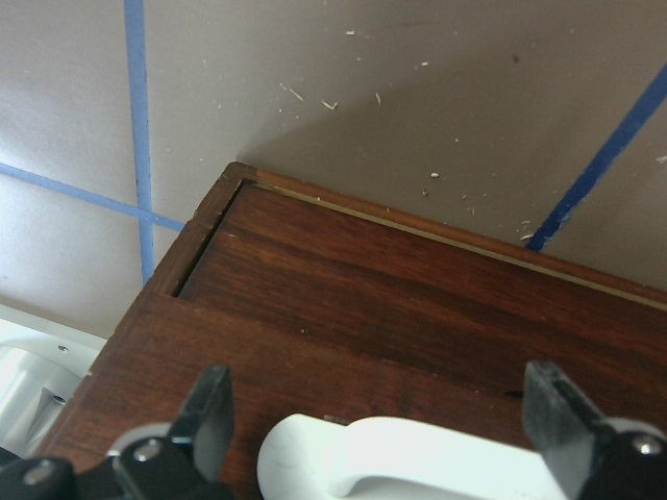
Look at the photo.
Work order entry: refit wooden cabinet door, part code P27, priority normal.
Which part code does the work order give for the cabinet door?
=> P27
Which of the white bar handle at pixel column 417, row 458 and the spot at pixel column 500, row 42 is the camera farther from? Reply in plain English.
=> The spot at pixel column 500, row 42 is the more distant one.
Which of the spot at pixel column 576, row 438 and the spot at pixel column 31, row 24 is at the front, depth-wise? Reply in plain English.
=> That's the spot at pixel column 576, row 438.
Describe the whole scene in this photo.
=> A dark reddish-brown wooden piece with a recessed panel and a white handle-like part fills the lower part of the view, with black gripper fingers at the bottom edge. Behind it is a greyish-brown surface marked with strips of blue tape and scattered with small bits of debris. A shiny metallic object is partly visible at the lower left.
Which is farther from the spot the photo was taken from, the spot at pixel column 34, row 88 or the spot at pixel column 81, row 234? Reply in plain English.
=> The more distant is the spot at pixel column 81, row 234.
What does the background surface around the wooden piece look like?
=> It is a greyish-brown surface crossed by strips of blue tape and dotted with small debris.
